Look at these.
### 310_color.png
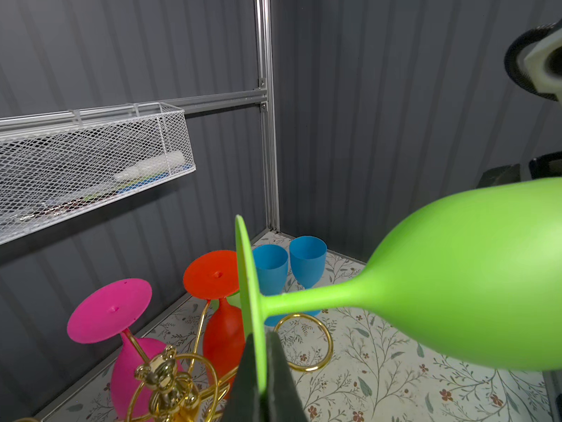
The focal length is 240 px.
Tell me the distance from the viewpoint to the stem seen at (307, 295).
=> 0.093 m
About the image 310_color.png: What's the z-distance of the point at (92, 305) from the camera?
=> 0.229 m
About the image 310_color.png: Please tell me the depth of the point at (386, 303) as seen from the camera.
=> 0.093 m
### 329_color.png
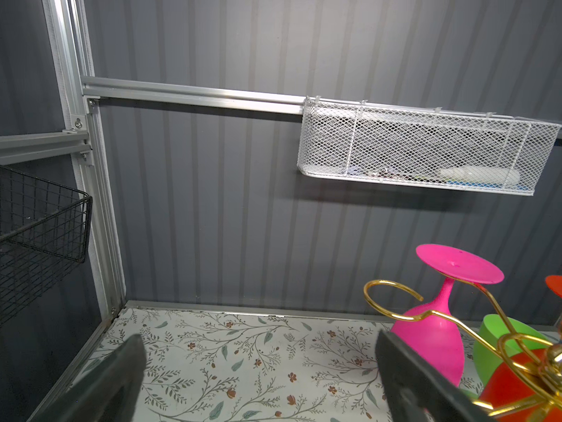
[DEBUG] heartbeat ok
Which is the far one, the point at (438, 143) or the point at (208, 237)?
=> The point at (208, 237)
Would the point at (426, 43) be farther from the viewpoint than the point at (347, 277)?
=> No
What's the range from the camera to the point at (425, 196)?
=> 0.561 m
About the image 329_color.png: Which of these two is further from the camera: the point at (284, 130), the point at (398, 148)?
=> The point at (284, 130)
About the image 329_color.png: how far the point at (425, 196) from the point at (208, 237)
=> 0.505 m
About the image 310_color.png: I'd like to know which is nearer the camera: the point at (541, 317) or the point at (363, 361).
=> The point at (541, 317)
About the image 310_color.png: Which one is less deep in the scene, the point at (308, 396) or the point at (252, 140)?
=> The point at (308, 396)
